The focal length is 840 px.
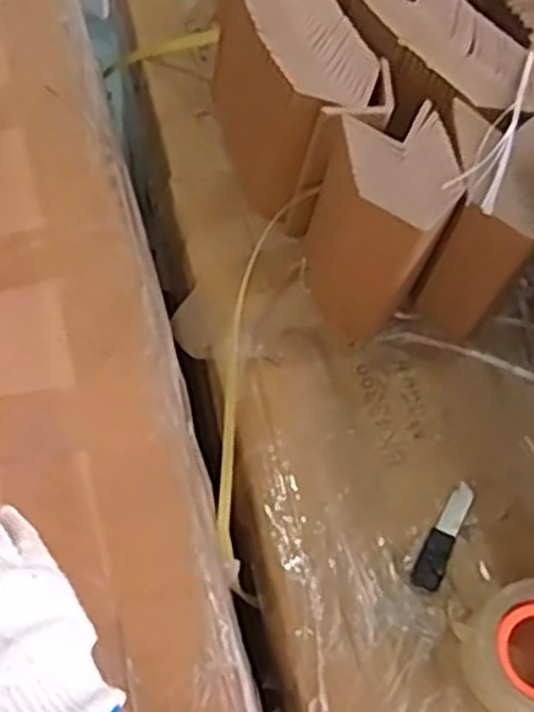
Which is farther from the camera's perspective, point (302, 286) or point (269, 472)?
point (302, 286)

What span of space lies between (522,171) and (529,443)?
0.775 ft

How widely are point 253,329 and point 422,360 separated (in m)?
0.161

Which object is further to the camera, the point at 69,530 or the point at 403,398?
the point at 403,398

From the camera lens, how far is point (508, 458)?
2.468 ft

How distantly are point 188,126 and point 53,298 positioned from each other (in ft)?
0.928

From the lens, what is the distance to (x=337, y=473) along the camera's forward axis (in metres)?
0.729

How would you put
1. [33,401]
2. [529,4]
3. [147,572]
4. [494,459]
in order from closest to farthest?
[147,572] < [33,401] < [494,459] < [529,4]

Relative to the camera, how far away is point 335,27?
762mm

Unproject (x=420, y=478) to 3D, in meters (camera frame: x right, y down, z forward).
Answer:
(0.133, 0.108, 0.733)

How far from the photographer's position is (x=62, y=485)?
2.096 ft

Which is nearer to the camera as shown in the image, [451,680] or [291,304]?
[451,680]

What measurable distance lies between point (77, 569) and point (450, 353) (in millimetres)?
405

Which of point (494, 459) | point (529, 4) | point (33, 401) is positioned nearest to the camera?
point (33, 401)

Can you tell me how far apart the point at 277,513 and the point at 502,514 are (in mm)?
193

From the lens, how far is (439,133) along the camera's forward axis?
703 millimetres

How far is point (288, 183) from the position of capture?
0.790 metres

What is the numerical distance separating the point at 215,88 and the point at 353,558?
516 millimetres

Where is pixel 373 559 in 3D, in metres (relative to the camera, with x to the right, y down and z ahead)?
(0.088, 0.171, 0.693)

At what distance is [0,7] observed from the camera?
91.3 cm

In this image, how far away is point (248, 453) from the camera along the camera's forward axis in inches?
28.89

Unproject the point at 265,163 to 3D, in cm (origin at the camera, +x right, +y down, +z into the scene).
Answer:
(-0.2, -18.2, 80.7)

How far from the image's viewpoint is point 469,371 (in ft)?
2.615
